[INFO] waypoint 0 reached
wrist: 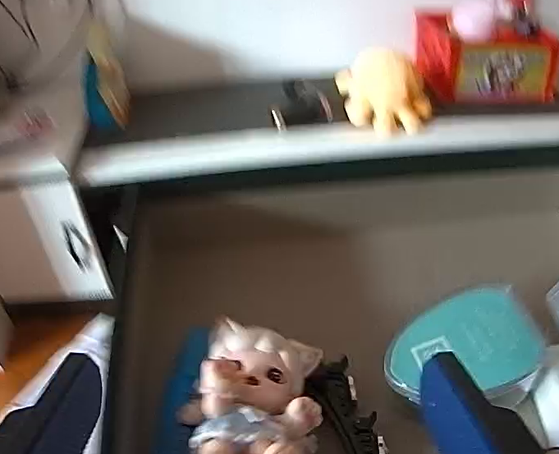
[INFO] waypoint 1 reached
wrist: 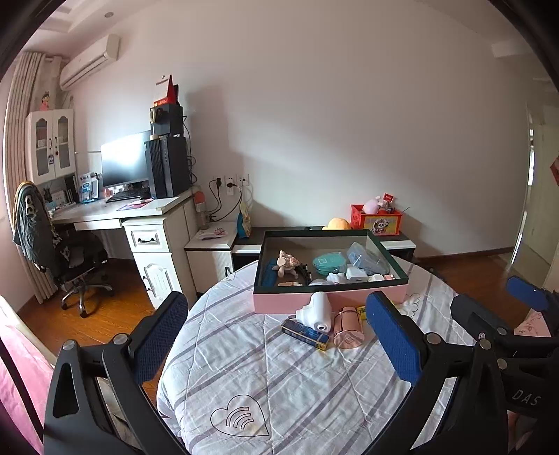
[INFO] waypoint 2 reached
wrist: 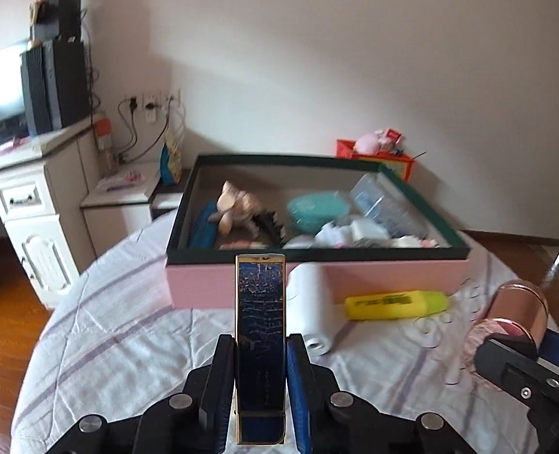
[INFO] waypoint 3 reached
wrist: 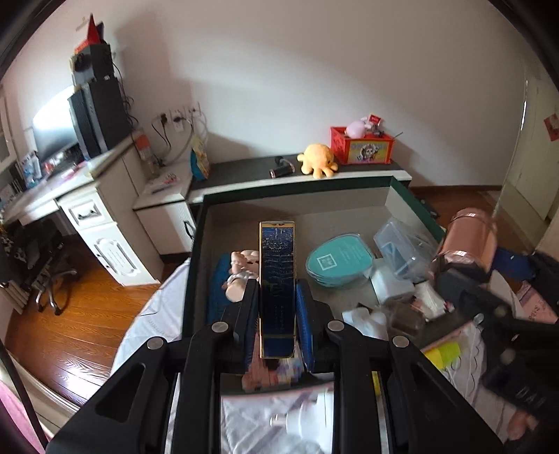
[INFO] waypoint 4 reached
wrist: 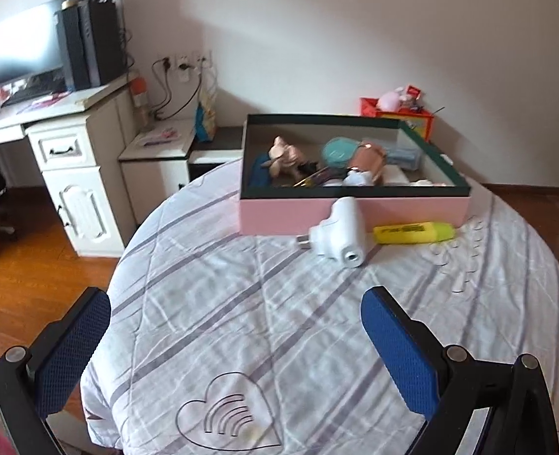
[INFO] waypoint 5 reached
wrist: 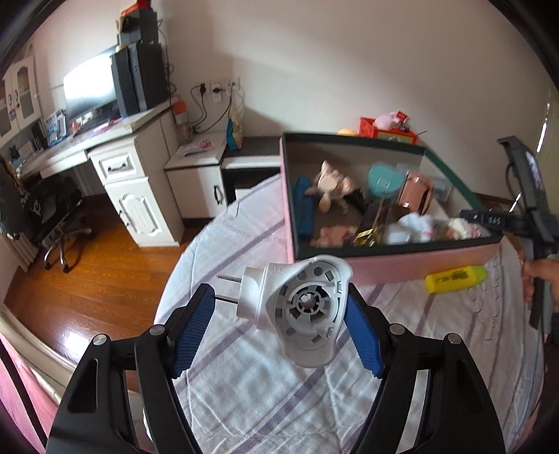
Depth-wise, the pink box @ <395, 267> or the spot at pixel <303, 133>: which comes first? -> The pink box @ <395, 267>.
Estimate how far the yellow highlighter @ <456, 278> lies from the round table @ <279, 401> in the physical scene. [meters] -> 0.217m.
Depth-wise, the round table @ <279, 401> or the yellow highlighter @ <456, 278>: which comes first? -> The round table.
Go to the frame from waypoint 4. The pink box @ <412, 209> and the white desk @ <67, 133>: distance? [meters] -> 1.068m.
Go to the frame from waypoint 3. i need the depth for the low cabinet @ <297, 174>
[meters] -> 1.012m.
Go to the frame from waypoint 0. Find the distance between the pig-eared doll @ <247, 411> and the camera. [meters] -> 0.160m.
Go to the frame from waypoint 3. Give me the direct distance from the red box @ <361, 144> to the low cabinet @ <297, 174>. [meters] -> 0.401m.
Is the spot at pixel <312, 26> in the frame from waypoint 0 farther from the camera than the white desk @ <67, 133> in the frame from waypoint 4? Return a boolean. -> True
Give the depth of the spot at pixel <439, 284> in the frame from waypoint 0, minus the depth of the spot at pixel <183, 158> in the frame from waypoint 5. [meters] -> -0.707m.
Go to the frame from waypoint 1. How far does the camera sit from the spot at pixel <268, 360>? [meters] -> 0.262m.
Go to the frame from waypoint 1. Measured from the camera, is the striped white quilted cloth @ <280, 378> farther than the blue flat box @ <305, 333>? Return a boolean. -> False
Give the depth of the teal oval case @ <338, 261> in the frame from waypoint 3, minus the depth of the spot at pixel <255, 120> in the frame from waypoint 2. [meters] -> -1.102m.
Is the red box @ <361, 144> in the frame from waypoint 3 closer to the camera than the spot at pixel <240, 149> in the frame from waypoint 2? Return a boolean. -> True
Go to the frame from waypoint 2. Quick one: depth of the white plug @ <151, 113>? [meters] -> 1.187m.
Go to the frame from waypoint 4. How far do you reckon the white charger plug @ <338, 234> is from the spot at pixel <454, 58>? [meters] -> 1.612m.
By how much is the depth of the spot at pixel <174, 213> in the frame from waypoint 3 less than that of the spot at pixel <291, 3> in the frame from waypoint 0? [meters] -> 0.173m.
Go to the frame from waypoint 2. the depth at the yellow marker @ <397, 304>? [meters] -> 0.244m.
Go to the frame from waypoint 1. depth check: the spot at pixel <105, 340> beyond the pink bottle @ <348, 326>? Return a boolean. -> True
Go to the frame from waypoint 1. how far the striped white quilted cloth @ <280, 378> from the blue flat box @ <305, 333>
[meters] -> 0.082m.
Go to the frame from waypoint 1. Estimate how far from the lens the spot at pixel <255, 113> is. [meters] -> 1.290m.
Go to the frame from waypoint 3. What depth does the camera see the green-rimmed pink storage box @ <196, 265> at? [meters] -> 0.202m.
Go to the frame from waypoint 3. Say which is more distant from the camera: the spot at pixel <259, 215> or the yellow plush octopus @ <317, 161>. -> The yellow plush octopus @ <317, 161>.
